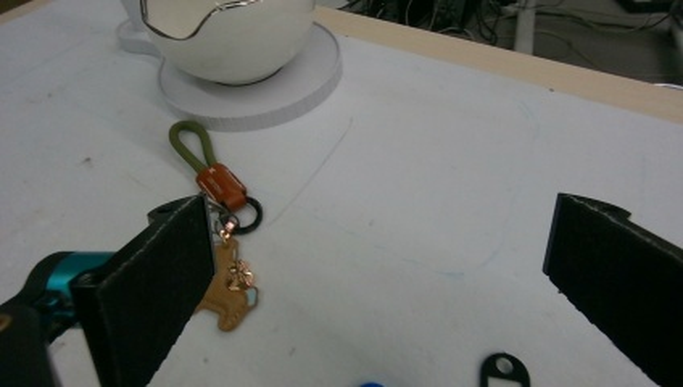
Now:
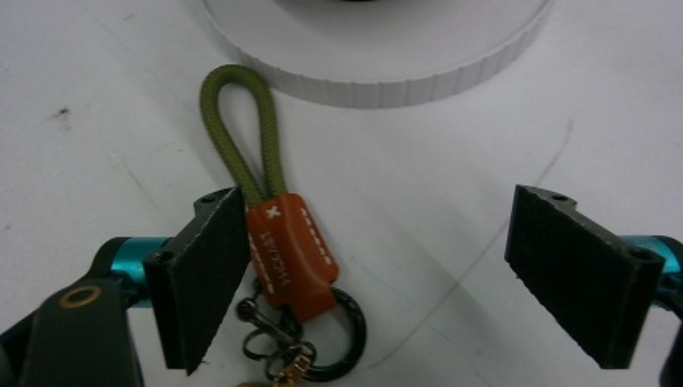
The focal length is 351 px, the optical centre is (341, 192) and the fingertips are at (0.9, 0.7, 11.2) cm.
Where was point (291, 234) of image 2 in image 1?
[222, 177]
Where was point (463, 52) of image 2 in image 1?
[295, 96]
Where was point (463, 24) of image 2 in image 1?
[294, 86]
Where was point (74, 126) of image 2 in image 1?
[95, 164]
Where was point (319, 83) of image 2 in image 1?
[229, 119]
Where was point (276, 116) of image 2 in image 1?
[210, 140]
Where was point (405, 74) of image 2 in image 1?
[268, 109]
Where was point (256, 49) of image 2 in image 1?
[196, 111]
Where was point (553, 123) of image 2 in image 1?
[343, 120]
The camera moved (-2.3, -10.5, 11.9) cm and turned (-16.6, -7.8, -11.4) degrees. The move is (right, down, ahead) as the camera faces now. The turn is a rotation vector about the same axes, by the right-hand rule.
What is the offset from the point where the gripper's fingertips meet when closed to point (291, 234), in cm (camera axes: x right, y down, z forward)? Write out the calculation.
Same point in image 1: (222, 177)
Lens distortion: small
Corrected for the turn = (222, 177) rotated by (16.6, 7.8, 11.4) degrees = (283, 54)
Disparity in y = 54 - 234 = -180 px
Pixels from centre = 54 - 192 = -138 px
Depth = (focal length × move down - pixels from centre × move ahead) / disparity = (351 × (-10.5) - (-138) × 11.9) / (-180) = (-3685.5 - (-1642.2)) / (-180) = -2043.3 / (-180) = 11.4 cm
Right of the camera = (x - centre x) × depth / focal length = (291 - 341) × 11.4 / 351 = -1.6 cm
Down from the camera = (y - centre y) × depth / focal length = (234 - 192) × 11.4 / 351 = 1.4 cm
Offset = (right, down, depth) - fingertips = (-1.6, 1.4, 11.4) - (0.9, 0.7, 11.2) = (-2.5, 0.7, 0.2) cm
If I closed now, would that point be between the fingertips? maybe
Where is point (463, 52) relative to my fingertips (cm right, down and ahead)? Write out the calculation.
Same point in image 1: (295, 96)
Lens distortion: small
Corrected for the turn = (295, 96) rotated by (16.6, 7.8, 11.4) degrees = (374, -29)
Disparity in x = 374 - 463 = -89 px
Pixels from centre = 374 - 341 = 33 px
Depth = (focal length × move right - pixels from centre × move ahead) / disparity = (351 × (-2.3) - 33 × 11.9) / (-89) = (-807.3 - 392.7) / (-89) = -1200 / (-89) = 13.5 cm
Right of the camera = (x - centre x) × depth / focal length = (463 - 341) × 13.5 / 351 = 4.7 cm
Down from the camera = (y - centre y) × depth / focal length = (52 - 192) × 13.5 / 351 = -5.4 cm
Offset = (right, down, depth) - fingertips = (4.7, -5.4, 13.5) - (0.9, 0.7, 11.2) = (3.8, -6.1, 2.3) cm
If I closed now, would that point be between the fingertips? no
